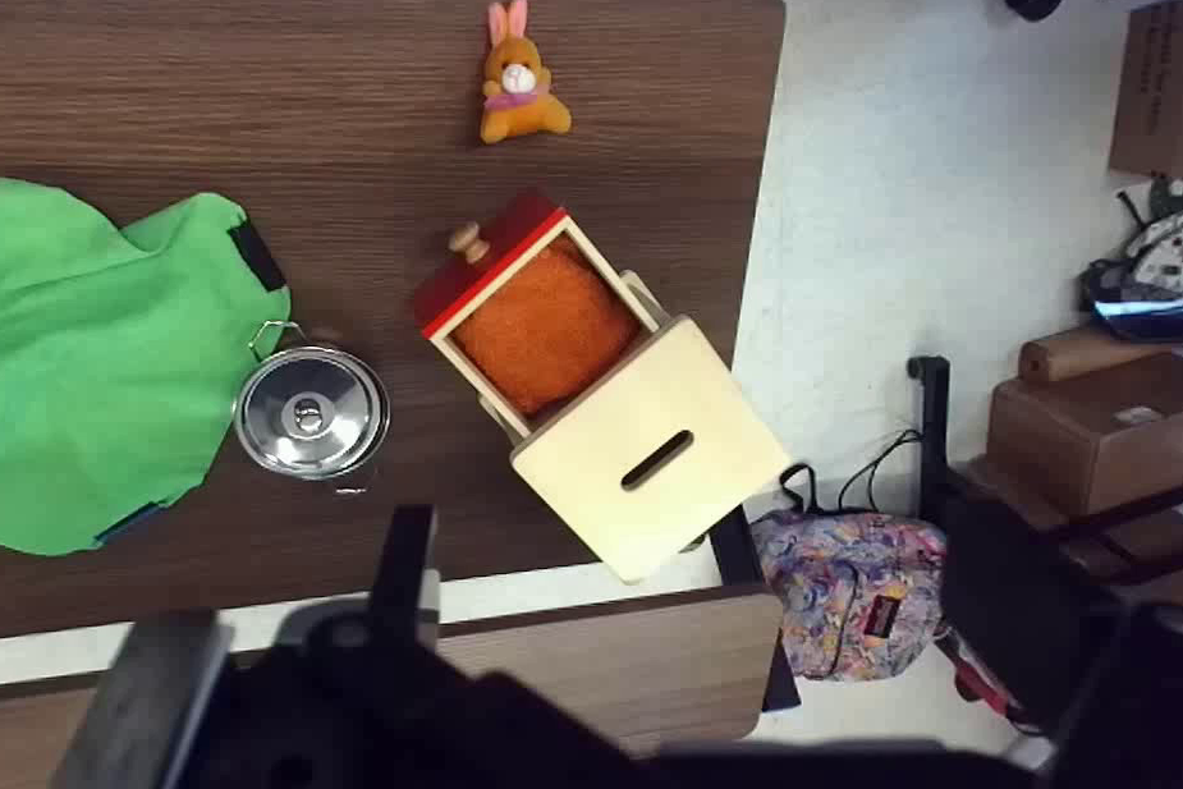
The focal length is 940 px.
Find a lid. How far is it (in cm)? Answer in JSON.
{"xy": [312, 408], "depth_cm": 64.4}
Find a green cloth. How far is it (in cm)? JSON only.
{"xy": [22, 338], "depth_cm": 58.4}
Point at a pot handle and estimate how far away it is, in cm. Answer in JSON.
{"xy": [273, 325], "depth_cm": 63.3}
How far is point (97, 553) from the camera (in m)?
0.68
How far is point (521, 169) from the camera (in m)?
0.63
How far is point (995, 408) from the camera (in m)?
1.67
